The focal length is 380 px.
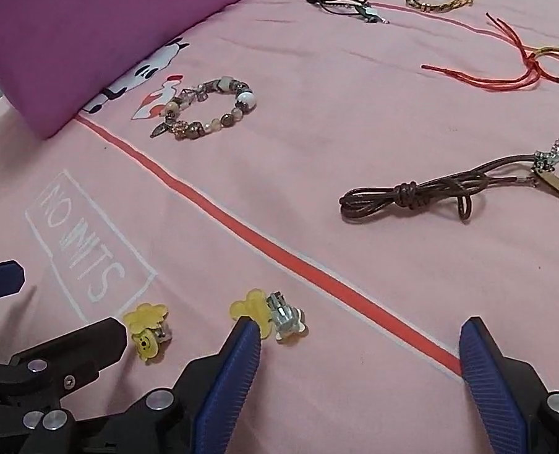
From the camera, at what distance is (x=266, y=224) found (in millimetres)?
169

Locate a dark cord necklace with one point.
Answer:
(344, 2)

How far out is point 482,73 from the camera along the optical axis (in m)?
0.203

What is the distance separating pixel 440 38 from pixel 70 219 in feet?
0.942

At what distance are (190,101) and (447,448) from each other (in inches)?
10.06

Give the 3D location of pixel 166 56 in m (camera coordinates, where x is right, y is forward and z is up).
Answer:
(-0.113, 0.324, 0.158)

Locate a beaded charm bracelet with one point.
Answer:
(208, 110)

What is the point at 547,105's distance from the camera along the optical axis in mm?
173

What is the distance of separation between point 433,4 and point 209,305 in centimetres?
31.2

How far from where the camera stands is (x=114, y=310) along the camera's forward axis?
167 millimetres

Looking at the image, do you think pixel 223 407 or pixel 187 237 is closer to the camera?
pixel 223 407

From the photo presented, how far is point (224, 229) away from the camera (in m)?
0.176

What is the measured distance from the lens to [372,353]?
120mm

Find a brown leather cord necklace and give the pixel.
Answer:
[456, 185]

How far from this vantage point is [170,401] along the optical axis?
0.078 m

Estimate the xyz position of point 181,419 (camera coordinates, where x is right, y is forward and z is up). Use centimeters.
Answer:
(-2.4, 7.6, -4.2)

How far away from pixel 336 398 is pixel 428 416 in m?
0.030

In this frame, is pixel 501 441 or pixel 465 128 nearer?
pixel 501 441

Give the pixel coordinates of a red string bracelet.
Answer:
[530, 67]

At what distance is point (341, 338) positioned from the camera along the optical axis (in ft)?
0.415

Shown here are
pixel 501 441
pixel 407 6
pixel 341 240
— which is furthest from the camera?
pixel 407 6
